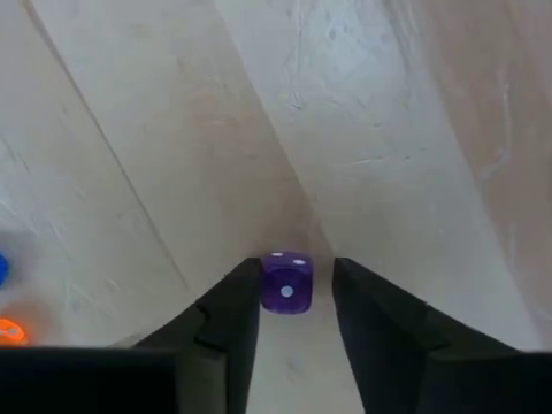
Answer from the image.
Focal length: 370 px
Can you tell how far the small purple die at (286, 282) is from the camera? 10.2 cm
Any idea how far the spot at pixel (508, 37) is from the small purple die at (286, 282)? 8.6 cm
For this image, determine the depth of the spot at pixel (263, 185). 10.6 cm
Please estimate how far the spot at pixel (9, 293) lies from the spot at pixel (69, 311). 2.0 cm
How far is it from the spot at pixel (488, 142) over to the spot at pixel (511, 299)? 4.7 cm
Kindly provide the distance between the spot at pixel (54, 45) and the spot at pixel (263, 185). 6.9 cm
